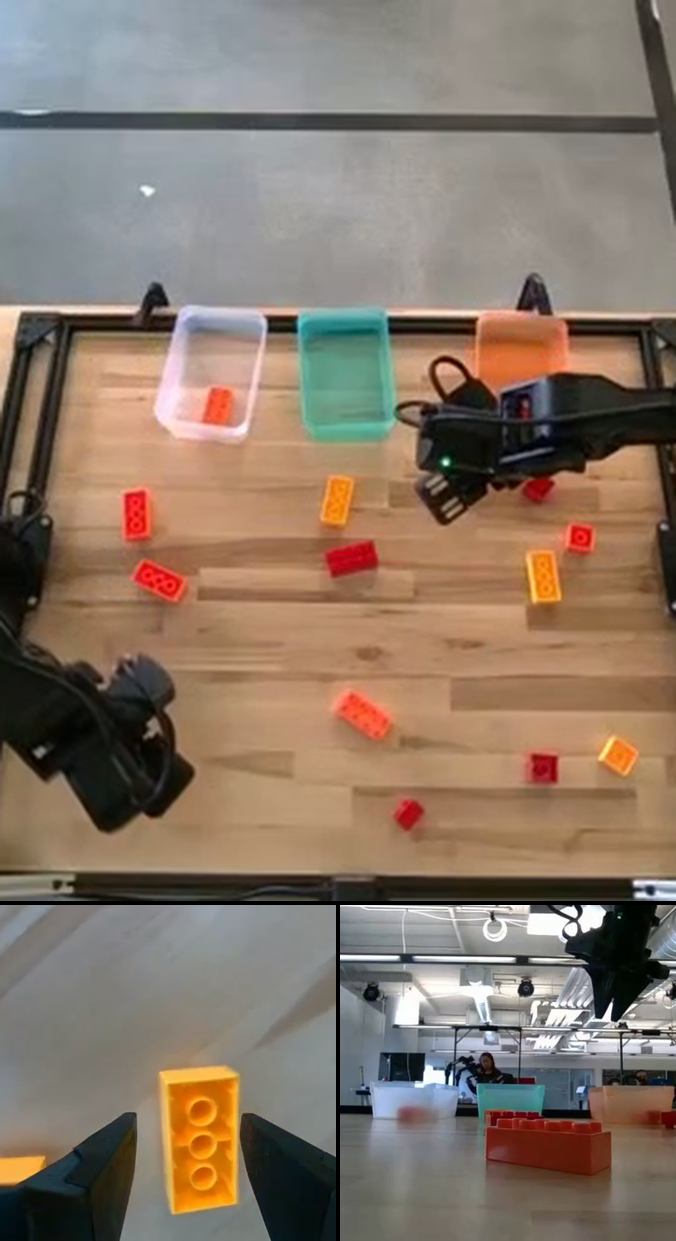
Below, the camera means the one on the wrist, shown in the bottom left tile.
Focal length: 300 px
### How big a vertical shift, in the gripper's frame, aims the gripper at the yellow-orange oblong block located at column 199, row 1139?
16 mm down

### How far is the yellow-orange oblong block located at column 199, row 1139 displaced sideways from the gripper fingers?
4 mm to the right

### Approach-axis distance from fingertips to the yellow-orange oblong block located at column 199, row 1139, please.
19 mm

